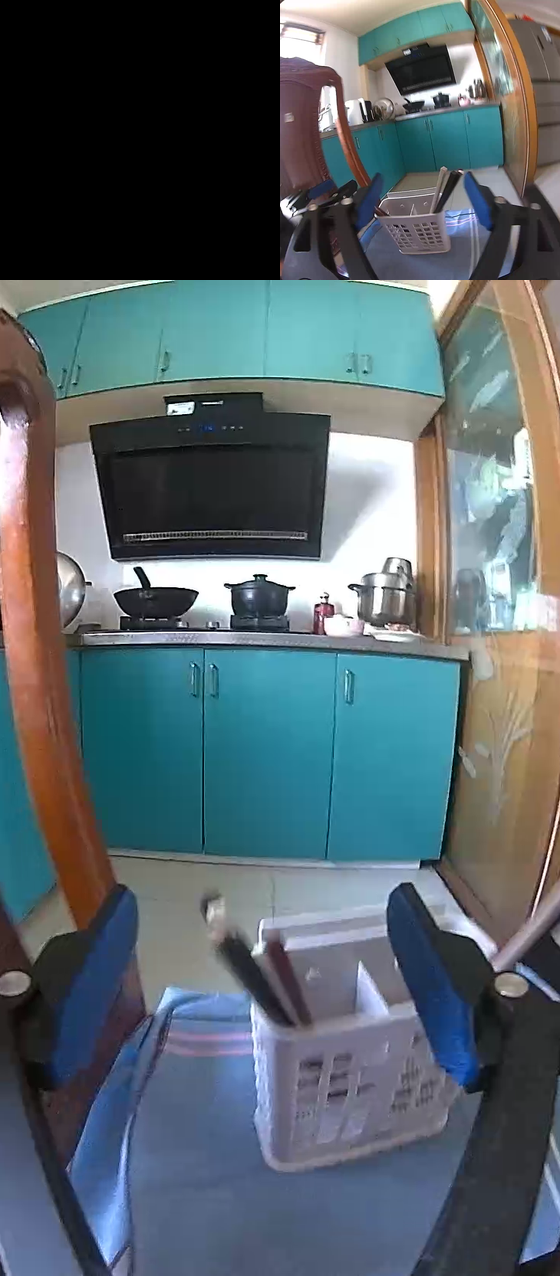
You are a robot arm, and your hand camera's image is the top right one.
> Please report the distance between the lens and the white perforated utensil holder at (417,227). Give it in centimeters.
22.5cm from the camera.
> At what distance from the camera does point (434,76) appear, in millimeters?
Close to 1710mm.
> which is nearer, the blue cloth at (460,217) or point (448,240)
It looks like point (448,240) is nearer.
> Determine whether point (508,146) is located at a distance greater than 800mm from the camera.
yes
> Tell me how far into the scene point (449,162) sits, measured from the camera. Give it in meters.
Point (449,162) sits about 1.533m away.
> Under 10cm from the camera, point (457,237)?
no
